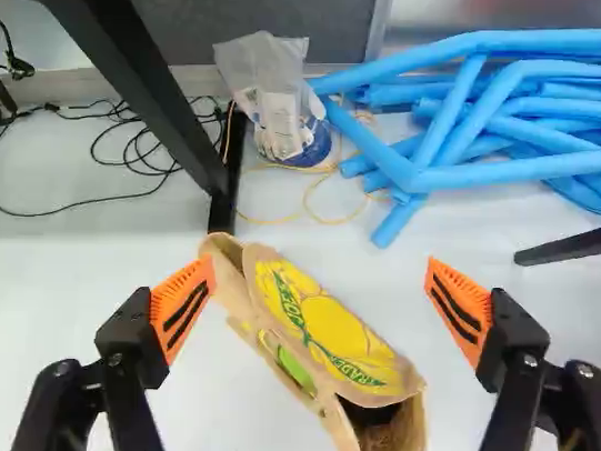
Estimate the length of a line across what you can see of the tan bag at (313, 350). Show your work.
Physical size ≈ 22.9 cm
Opposite edges: (280, 378), (354, 316)
Size in the image = sqrt((354 - 280)^2 + (378 - 316)^2) = 97 px
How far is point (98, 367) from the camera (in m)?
0.10
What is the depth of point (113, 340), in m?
0.11
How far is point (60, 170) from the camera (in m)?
0.85
